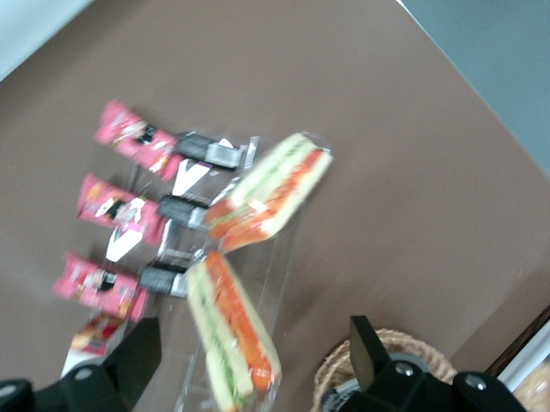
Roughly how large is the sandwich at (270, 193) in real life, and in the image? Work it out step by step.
Real span ≈ 15.1 cm
Edges: (219, 243), (321, 146)
Span in pixels = √((321 − 219)² + (243 − 146)²) = 141 px
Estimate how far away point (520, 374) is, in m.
0.521
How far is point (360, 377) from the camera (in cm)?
12.2
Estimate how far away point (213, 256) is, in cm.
35.2
